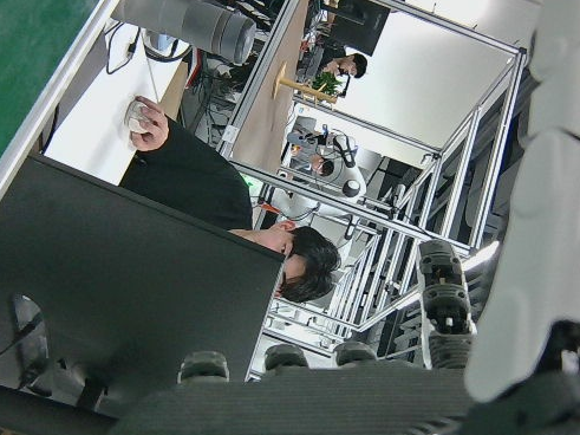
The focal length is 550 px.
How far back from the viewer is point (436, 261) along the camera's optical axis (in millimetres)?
209

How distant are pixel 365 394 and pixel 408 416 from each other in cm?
1.0

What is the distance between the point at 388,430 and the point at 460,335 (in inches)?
3.87

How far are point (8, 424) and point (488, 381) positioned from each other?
611 millimetres

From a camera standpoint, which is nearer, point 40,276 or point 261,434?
point 261,434

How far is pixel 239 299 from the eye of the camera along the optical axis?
0.497 metres

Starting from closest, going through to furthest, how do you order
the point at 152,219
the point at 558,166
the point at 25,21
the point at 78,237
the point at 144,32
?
the point at 558,166
the point at 25,21
the point at 152,219
the point at 78,237
the point at 144,32

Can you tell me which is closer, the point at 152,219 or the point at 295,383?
the point at 295,383

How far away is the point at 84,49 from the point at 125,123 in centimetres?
88.1

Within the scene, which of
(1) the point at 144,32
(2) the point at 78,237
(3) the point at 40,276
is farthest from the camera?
(1) the point at 144,32

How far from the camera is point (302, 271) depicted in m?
1.367

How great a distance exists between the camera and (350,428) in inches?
3.49

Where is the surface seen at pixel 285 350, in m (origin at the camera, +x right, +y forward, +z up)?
(-0.002, 0.193, -0.047)

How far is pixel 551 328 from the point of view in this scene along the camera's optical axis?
0.232 ft

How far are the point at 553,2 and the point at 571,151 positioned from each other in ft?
0.098

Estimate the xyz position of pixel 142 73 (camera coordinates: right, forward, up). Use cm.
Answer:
(-29.8, 113.2, 29.0)

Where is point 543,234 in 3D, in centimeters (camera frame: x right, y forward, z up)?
(3.6, 7.5, -0.2)

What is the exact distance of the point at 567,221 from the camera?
0.242 feet

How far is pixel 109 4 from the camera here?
0.297 metres

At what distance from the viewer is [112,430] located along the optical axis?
3.71 inches

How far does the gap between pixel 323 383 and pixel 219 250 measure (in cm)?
37.4

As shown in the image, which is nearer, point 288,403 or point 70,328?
point 288,403

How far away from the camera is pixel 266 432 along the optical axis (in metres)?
0.089
